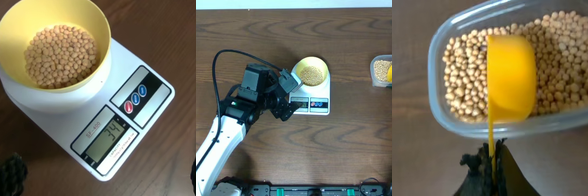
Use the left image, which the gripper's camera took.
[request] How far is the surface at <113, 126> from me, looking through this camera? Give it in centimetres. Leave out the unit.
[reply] 24.3
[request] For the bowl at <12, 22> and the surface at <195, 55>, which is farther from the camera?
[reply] surface at <195, 55>
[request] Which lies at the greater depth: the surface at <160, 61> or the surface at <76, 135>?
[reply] surface at <160, 61>
